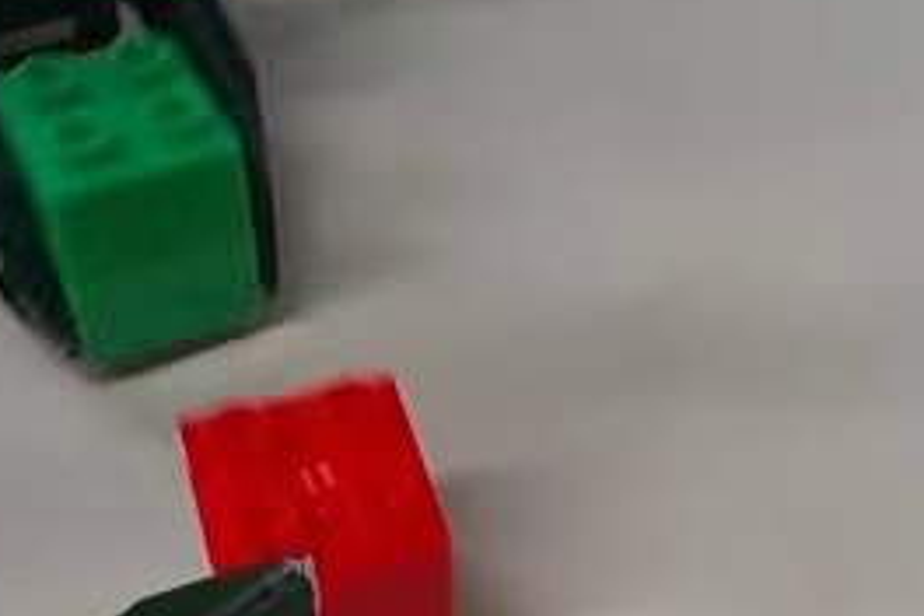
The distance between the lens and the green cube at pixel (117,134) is 0.212 meters.
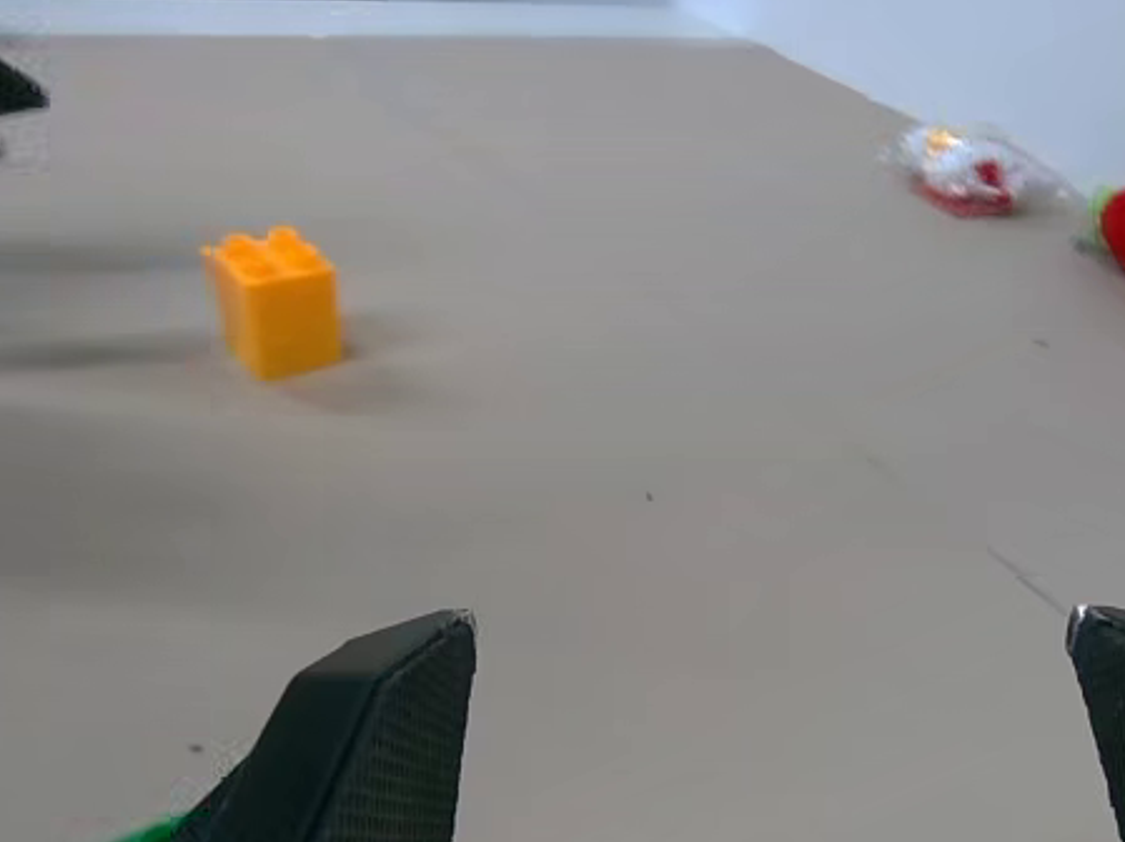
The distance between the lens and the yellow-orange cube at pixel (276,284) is 0.322 meters.
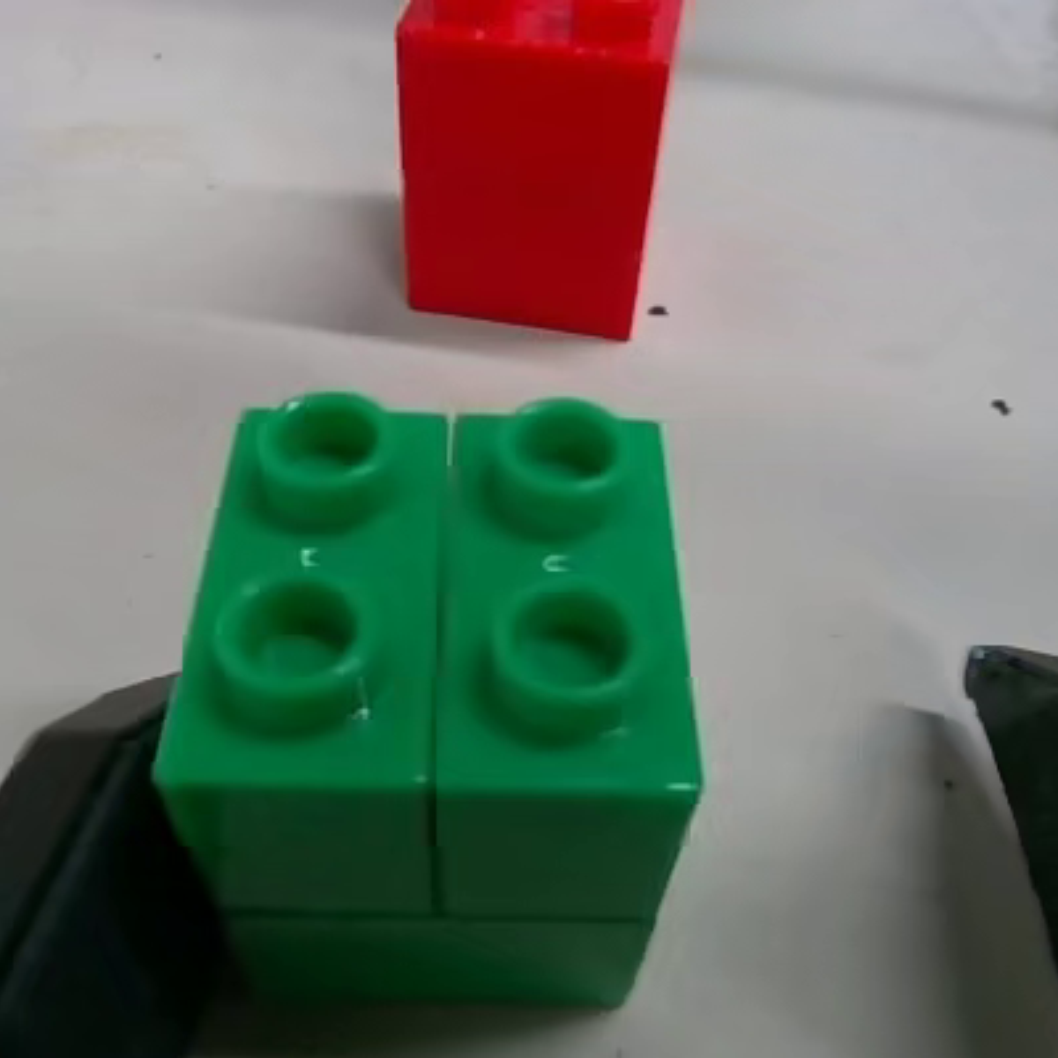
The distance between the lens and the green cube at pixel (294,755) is 0.065 meters.
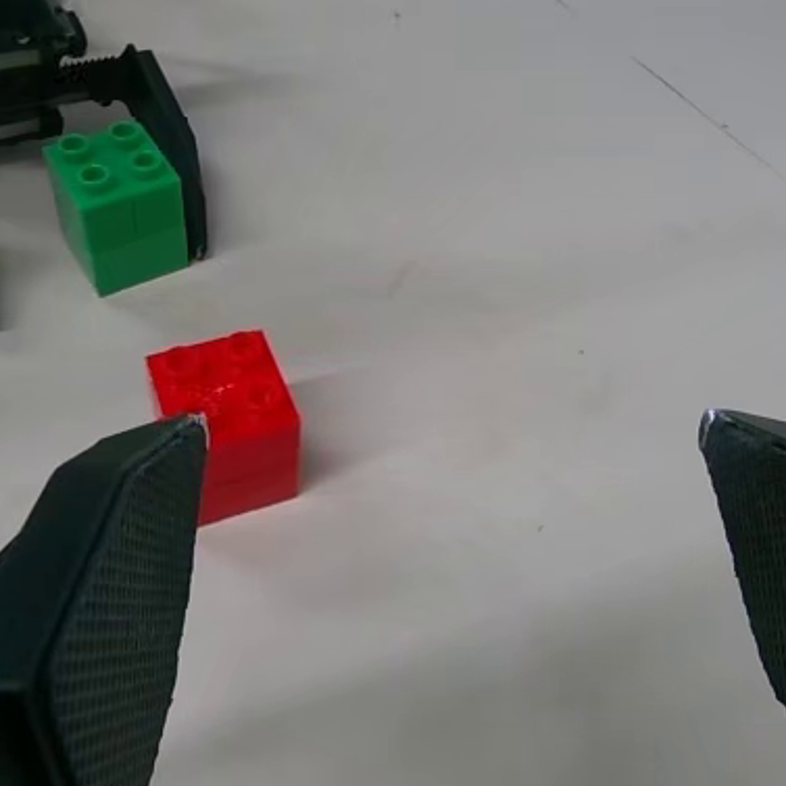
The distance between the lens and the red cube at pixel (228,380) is 0.196 meters.
